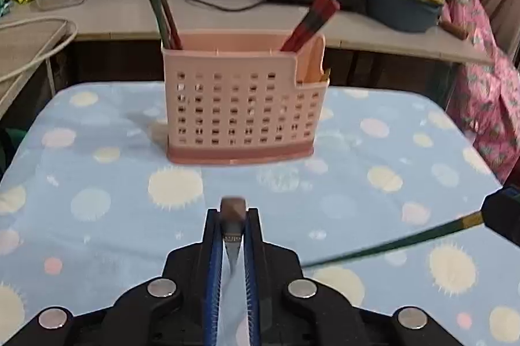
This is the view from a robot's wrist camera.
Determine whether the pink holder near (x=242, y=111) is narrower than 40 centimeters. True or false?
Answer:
True.
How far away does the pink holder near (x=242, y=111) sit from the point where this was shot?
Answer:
Around 39.3 centimeters.
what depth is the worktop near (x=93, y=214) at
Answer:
Around 34.9 centimeters.
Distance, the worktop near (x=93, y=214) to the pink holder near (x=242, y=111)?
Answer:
Around 19.8 centimeters.
